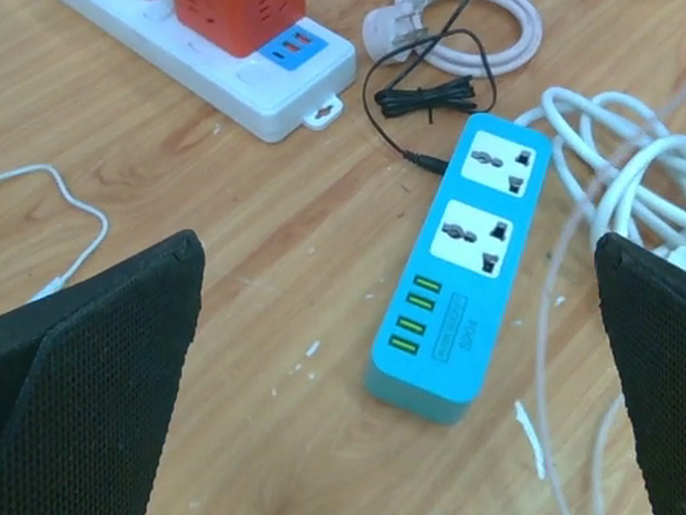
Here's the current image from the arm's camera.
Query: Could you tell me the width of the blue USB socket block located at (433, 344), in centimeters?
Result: 4.8 cm
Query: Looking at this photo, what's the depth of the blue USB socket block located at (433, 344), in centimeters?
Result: 28.2 cm
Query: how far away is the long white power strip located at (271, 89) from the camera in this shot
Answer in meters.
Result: 0.376 m
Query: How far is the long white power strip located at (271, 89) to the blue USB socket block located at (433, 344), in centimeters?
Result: 17.5 cm
